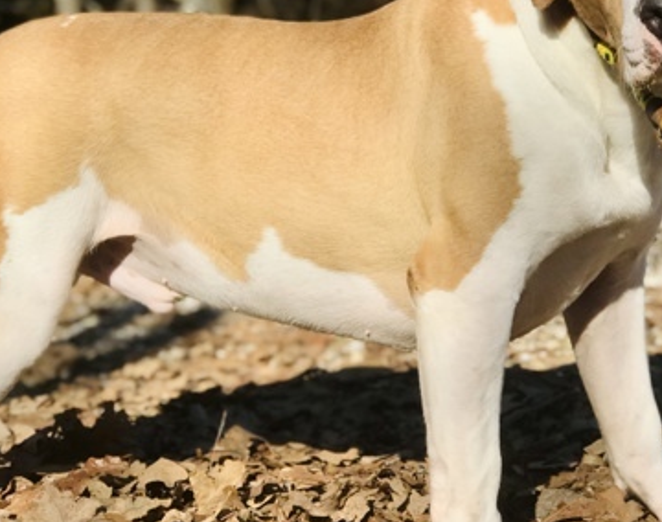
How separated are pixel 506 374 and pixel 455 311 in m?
2.49

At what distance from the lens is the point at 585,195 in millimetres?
3681

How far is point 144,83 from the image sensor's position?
162 inches

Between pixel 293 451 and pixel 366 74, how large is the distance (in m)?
1.70

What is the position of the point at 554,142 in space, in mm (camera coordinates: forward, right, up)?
(3652, 575, 305)

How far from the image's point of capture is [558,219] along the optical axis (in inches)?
145

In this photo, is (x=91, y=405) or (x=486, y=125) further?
(x=91, y=405)

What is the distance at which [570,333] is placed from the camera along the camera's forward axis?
176 inches

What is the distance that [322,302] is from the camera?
13.4ft

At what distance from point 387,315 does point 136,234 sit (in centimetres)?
80

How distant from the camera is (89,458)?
4.97 metres

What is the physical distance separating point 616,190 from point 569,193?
0.49ft

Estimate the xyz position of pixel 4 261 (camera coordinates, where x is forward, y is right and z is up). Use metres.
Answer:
(4.08, -0.93, 0.00)

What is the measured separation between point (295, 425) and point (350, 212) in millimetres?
1907

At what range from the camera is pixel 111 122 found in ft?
13.4

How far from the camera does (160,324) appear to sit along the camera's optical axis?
27.0 ft

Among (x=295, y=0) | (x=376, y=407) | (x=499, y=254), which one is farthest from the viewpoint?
(x=295, y=0)

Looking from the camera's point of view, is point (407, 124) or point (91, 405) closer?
point (407, 124)

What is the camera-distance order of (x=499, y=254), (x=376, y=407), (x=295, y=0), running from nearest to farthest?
(x=499, y=254) < (x=376, y=407) < (x=295, y=0)

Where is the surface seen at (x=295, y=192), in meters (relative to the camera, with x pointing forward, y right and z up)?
(4.00, -0.10, 0.19)

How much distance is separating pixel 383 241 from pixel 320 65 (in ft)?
1.83

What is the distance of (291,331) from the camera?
775 centimetres

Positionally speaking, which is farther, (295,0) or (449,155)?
(295,0)
